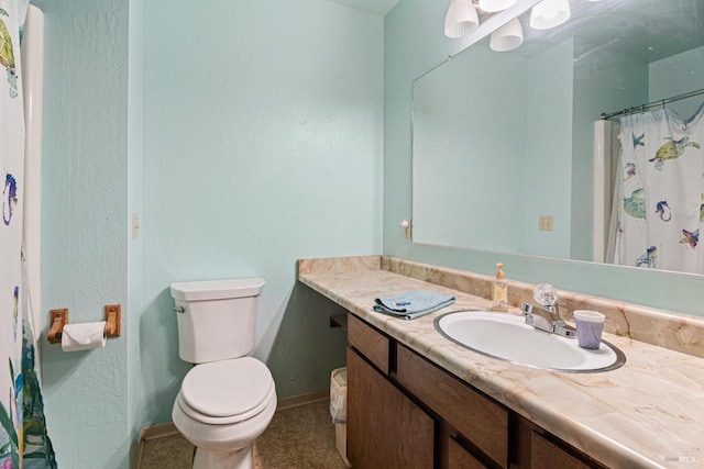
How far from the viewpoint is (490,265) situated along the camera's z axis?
4.75 feet

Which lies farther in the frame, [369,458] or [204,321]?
[204,321]

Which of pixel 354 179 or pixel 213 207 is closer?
pixel 213 207

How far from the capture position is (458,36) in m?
1.55

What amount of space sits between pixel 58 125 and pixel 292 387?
1.70 metres

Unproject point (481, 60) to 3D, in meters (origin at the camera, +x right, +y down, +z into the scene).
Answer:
(0.60, -0.81, 1.52)

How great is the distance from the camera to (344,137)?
2.10 m

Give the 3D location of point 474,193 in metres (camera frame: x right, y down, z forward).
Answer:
(0.61, -0.20, 1.62)

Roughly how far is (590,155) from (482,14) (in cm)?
85

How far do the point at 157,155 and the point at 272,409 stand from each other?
134cm

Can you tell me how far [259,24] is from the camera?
1865 mm

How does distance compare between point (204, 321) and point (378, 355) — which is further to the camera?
point (204, 321)

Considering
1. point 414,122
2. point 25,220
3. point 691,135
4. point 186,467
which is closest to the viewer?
point 691,135

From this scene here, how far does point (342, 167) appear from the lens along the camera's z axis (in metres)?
2.09

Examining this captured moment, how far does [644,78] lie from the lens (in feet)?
3.11

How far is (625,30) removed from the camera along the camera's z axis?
101cm

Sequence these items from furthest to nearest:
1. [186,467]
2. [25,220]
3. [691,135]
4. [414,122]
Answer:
[414,122] > [186,467] > [25,220] > [691,135]

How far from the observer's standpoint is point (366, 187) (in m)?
2.18

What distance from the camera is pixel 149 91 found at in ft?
5.38

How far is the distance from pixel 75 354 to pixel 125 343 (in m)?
0.15

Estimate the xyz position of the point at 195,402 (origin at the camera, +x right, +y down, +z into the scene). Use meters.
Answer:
(-0.58, 0.63, 1.22)

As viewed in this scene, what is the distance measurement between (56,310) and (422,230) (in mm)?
1652

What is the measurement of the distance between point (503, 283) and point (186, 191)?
5.21 ft
